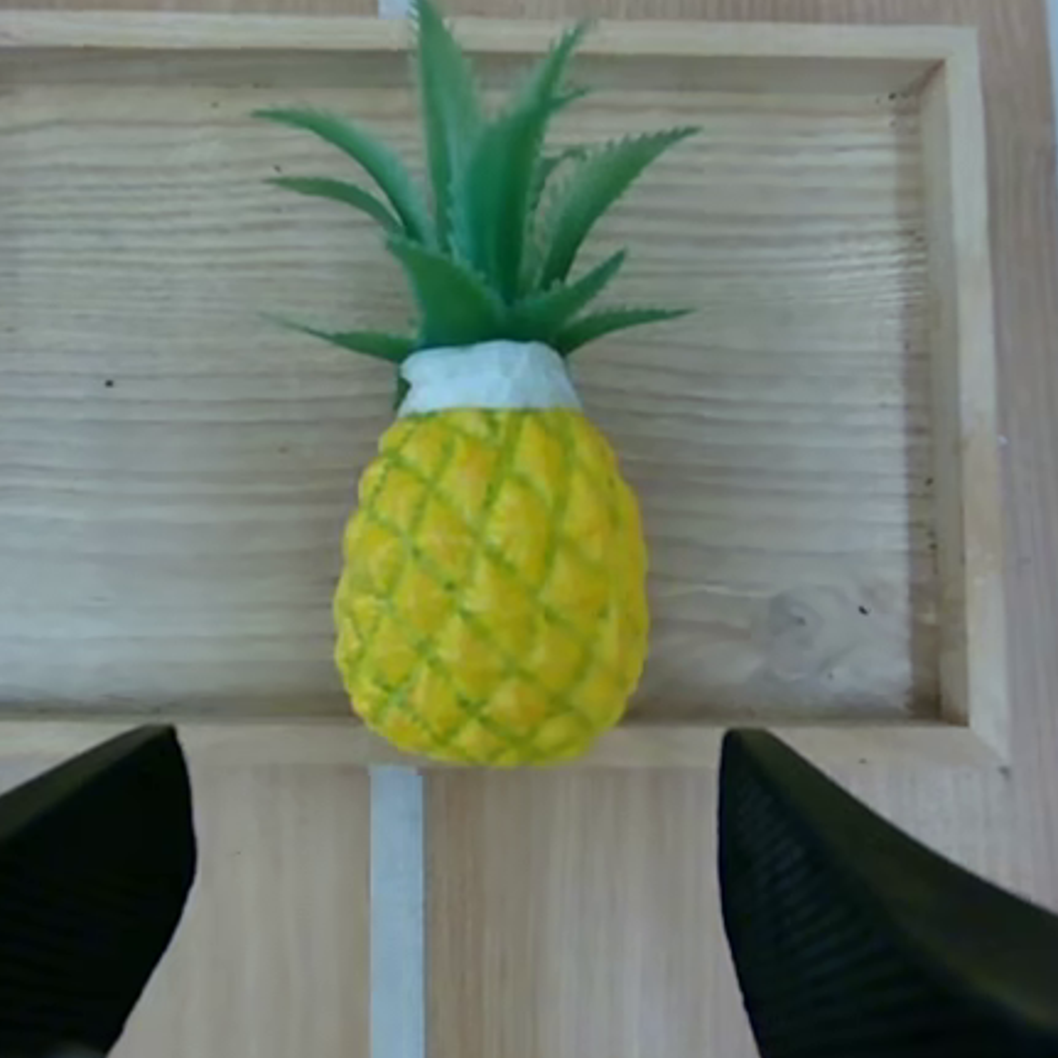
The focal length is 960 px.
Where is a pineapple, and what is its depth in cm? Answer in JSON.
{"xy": [492, 597], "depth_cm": 15.3}
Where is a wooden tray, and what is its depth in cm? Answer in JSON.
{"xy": [60, 474], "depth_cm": 21.2}
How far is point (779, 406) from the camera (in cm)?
21.4
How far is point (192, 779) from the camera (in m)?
0.21
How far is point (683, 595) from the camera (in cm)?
21.1
